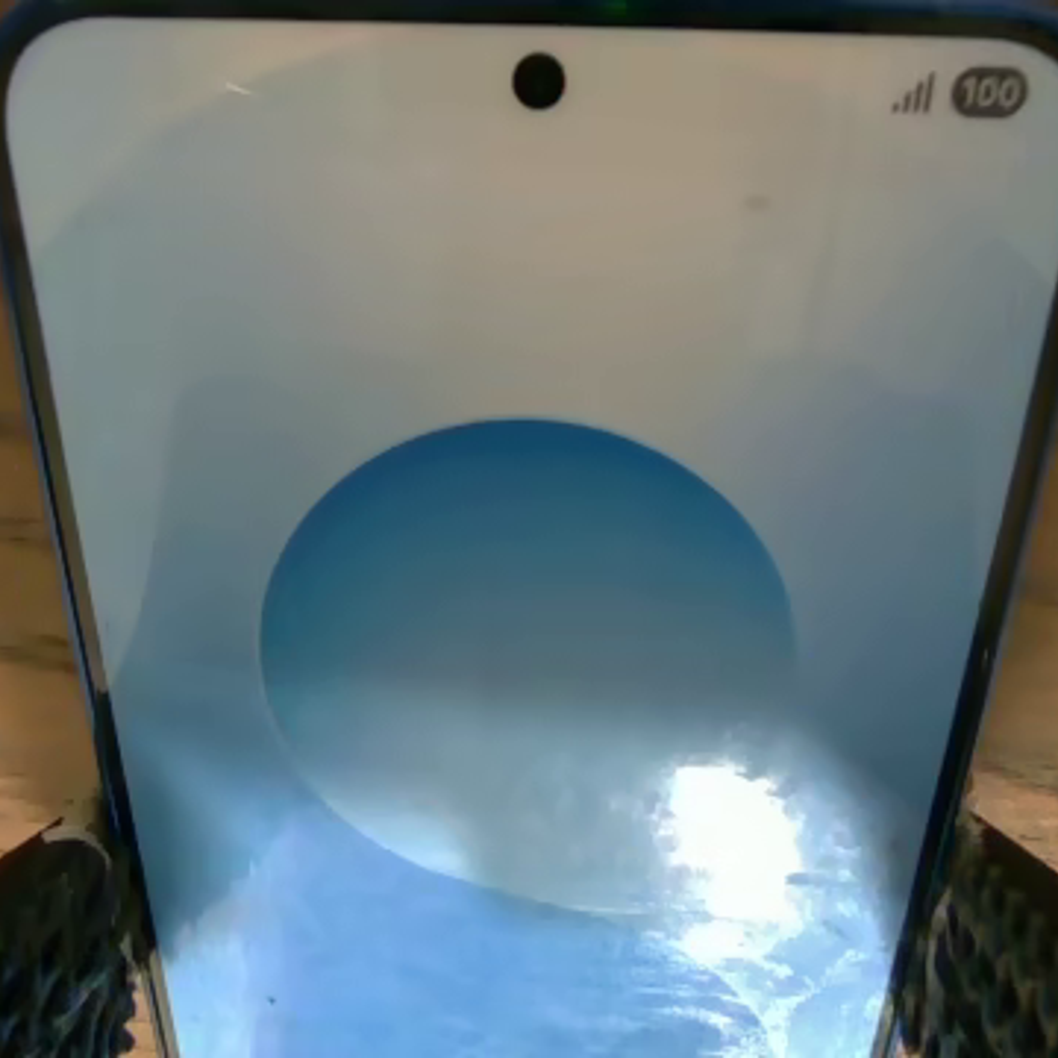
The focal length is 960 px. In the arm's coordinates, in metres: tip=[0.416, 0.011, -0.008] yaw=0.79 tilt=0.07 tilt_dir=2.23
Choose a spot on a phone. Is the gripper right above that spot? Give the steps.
Phone: at (548, 307)
Going straight down, the gripper lands at: (529, 868)
Offset right in the image ≈ 0.002 m
Offset up in the image ≈ 0.057 m
Image right, in the arm's axes = (cos(yaw), sin(yaw)) = (cos(0.79), sin(0.79)) = (0.704, 0.710)
Image up, in the arm's axes = (-sin(yaw), cos(yaw)) = (-0.710, 0.704)
Move = offset right × image right + offset up × image up = 0.002 × (0.704, 0.710) + 0.057 × (-0.710, 0.704) = (-0.039, 0.042) m
New position = tip + move = (0.416, 0.011) + (-0.039, 0.042) = (0.377, 0.053) m
Distance to move = √((-0.039)² + 0.042²) = 0.057 m
Lined up (within 0.02 m)? 0.057 ≥ 0.02, so no
